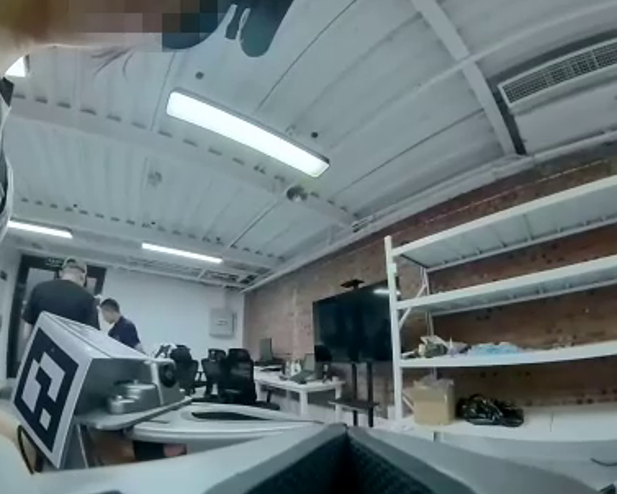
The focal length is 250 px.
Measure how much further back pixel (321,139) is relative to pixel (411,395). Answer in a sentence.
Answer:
Depth difference is 84 cm.
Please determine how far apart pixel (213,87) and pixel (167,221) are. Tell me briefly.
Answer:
Somewhere around 212 cm.
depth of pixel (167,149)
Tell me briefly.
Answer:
Somewhere near 187 cm.
